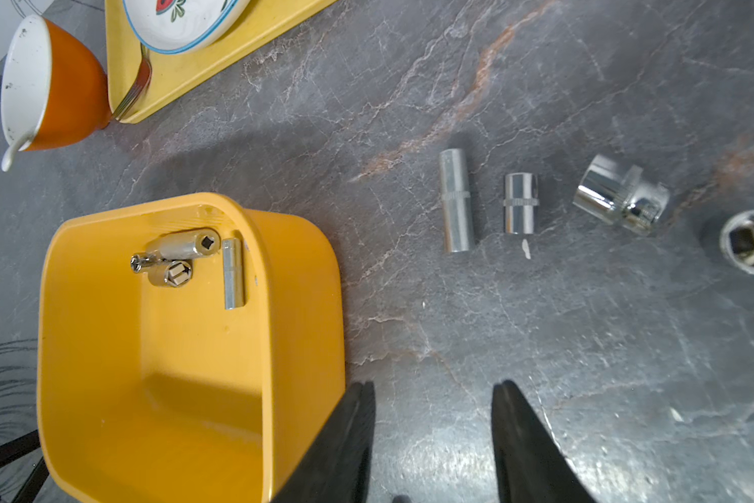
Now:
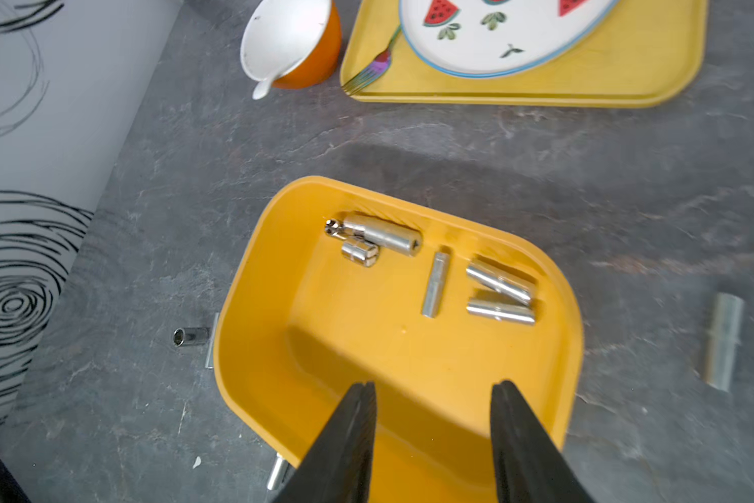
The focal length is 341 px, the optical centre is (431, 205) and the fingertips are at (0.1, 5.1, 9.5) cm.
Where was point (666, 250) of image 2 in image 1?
[402, 134]
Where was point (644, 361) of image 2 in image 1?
[412, 256]
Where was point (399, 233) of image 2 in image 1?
[186, 238]
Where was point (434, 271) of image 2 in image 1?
[225, 261]
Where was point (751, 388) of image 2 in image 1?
[498, 235]
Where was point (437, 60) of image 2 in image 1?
[174, 43]
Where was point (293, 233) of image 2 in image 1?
[99, 286]
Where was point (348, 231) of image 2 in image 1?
[153, 258]
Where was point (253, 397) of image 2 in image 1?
[99, 471]
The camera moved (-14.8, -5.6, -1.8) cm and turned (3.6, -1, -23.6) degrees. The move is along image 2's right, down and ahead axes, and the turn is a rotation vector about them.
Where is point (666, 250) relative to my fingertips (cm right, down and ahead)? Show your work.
In image 1: (402, 134)
Lens distortion: small
With the camera's turn undone = (402, 134) rotated by (-3.6, 1, 23.6) degrees = (434, 151)
Shift in x = 434 - 666 = -232 px
Pixels from centre = 434 - 431 = 3 px
Depth = (focal length * move right - pixels from centre * move ahead) / shift = (341 * (-14.8) - 3 * (-1.8)) / (-232) = (-5046.8 - (-5.4)) / (-232) = -5041.4 / (-232) = 21.7 cm
Right of the camera ~ 15.0 cm
Down from the camera ~ 2.7 cm
Offset = (right, down, depth) - fingertips = (15.0, 2.7, 21.7) - (0.1, 5.1, 9.5) = (14.9, -2.4, 12.2) cm
Between the fingers? no
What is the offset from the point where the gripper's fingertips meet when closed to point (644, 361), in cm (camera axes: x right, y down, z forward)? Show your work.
In image 1: (412, 256)
Lens distortion: small
With the camera's turn undone = (412, 256) rotated by (-3.6, 1, 23.6) degrees = (394, 267)
Shift in x = 394 - 644 = -250 px
Pixels from centre = 394 - 431 = -37 px
Depth = (focal length * move right - pixels from centre * move ahead) / shift = (341 * (-14.8) - (-37) * (-1.8)) / (-250) = (-5046.8 - 66.6) / (-250) = -5113.4 / (-250) = 20.5 cm
Right of the camera ~ 12.9 cm
Down from the camera ~ 8.8 cm
Offset = (right, down, depth) - fingertips = (12.9, 8.8, 20.5) - (0.1, 5.1, 9.5) = (12.8, 3.7, 11.0) cm
Between the fingers? no
